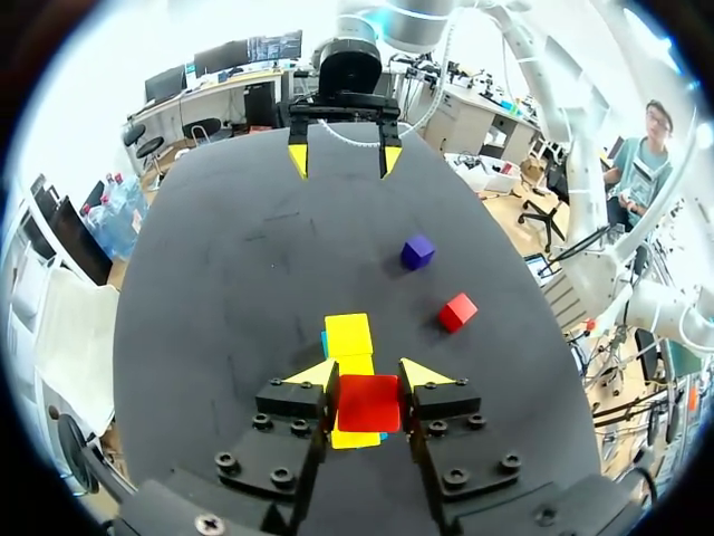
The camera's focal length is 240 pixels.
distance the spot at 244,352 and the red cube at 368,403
Around 7.1 inches.

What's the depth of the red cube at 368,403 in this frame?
Around 4.0 inches.

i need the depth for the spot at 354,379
Around 4.3 inches.

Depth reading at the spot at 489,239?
Around 14.6 inches.

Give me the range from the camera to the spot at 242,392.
Around 7.7 inches.

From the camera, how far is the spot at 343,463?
Around 6.7 inches.

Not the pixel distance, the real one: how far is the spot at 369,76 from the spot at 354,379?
Around 11.5 inches.

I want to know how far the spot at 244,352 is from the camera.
Around 8.6 inches.

